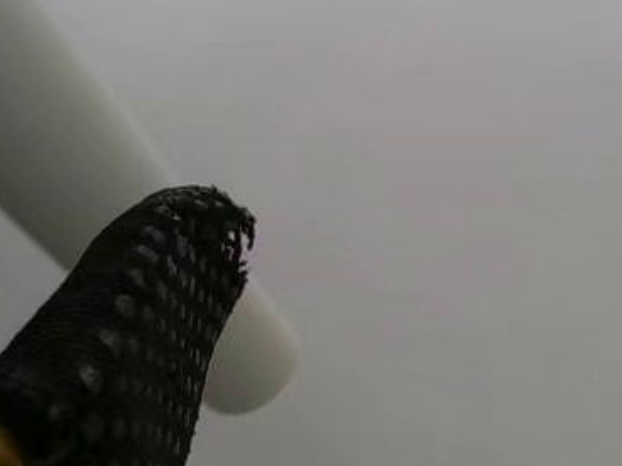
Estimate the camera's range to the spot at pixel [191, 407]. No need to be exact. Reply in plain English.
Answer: Along the camera's viewing axis, the spot at pixel [191, 407] is 3in out.
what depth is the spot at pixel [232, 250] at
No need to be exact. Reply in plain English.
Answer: The estimated depth of the spot at pixel [232, 250] from the camera is 4in.
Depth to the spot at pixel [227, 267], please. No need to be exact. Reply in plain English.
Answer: The picture puts the spot at pixel [227, 267] at a depth of 4in.
